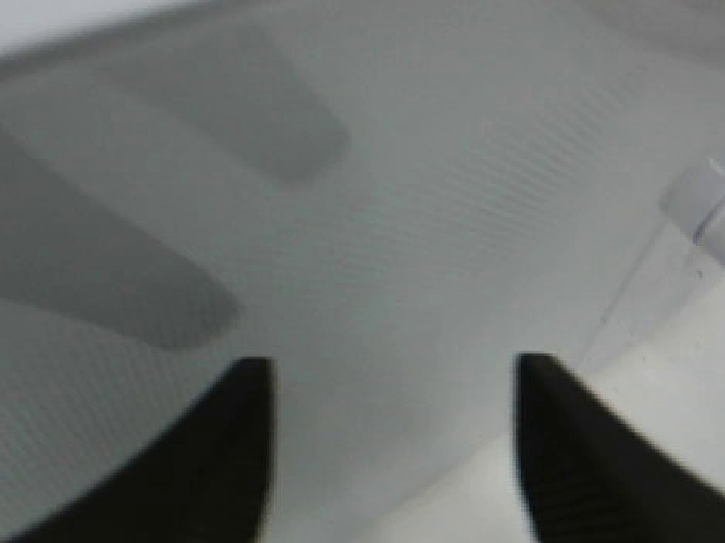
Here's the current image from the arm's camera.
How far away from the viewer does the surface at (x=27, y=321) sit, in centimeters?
Approximately 9.8 cm
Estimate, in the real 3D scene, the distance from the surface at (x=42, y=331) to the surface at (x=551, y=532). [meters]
Approximately 0.067 m
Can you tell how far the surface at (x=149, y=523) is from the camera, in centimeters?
Approximately 7.7 cm
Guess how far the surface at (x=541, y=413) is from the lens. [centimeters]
Approximately 9.8 cm
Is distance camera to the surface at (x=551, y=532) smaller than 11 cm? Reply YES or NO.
YES
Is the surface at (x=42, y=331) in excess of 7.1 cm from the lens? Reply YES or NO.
YES
